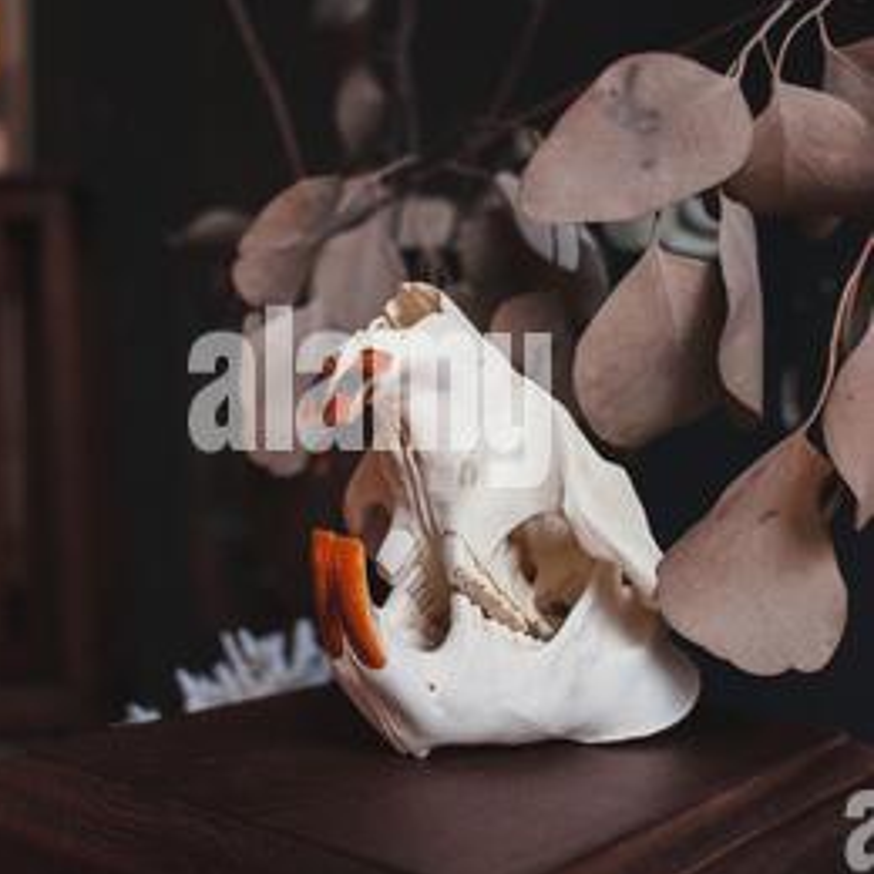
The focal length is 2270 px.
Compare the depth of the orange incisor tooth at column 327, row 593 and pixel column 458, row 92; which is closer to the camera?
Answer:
the orange incisor tooth at column 327, row 593
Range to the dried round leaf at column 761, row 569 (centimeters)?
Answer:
55.0 centimeters
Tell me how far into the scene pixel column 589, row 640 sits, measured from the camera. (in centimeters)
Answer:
59.1 centimeters
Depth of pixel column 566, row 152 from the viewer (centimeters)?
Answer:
56.2 centimeters
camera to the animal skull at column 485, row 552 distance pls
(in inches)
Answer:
23.9 inches
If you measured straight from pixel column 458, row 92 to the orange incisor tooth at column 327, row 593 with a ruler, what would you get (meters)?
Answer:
0.363 meters
